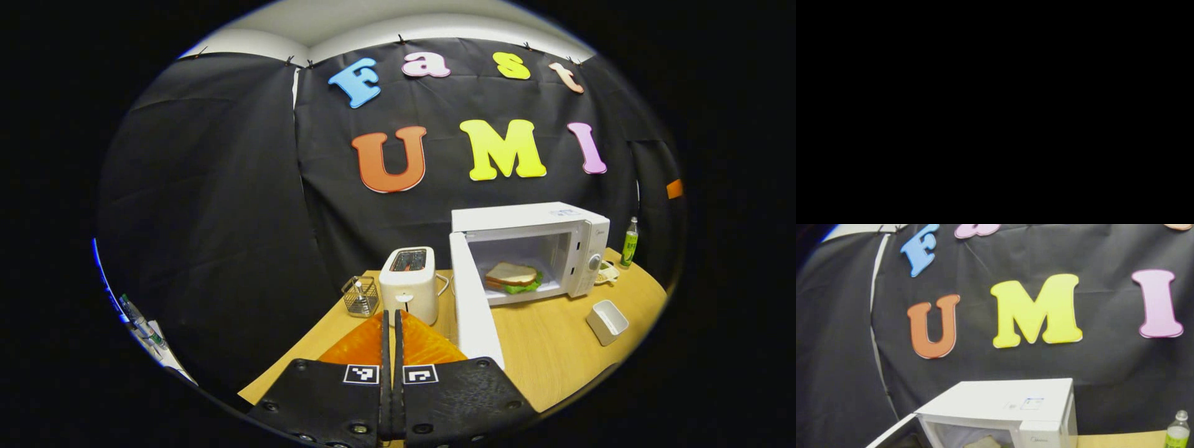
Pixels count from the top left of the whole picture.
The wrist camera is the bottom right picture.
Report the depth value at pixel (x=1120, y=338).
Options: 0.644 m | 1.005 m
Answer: 0.644 m
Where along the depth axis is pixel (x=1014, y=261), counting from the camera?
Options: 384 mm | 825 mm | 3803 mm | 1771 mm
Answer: 825 mm
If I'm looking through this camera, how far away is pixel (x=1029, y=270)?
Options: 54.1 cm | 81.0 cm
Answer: 81.0 cm
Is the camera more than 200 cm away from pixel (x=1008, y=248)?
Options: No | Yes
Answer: No
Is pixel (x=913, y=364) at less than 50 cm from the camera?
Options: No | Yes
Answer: No
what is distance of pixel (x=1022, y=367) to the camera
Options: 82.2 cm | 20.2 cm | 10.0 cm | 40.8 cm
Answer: 82.2 cm
